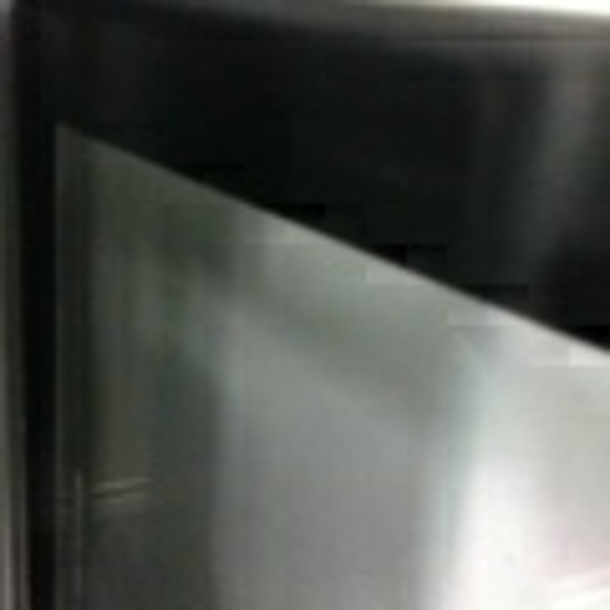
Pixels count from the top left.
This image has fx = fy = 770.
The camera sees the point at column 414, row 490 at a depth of 15.0 centimeters.
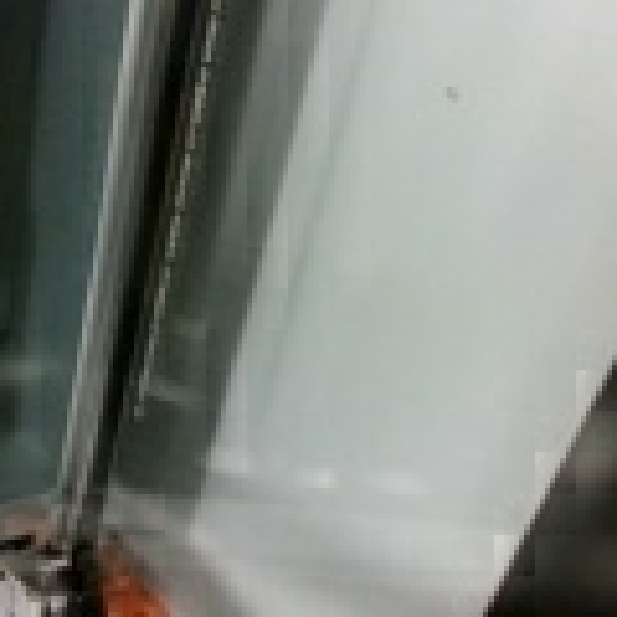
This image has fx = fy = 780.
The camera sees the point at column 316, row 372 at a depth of 20.9 centimeters.
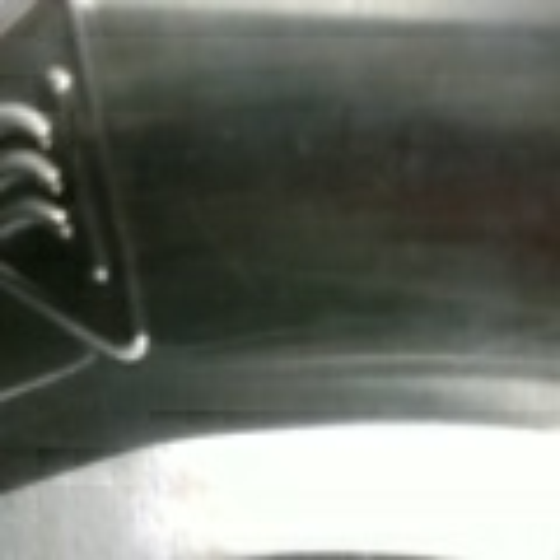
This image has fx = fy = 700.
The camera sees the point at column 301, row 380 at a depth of 6.6 centimeters.
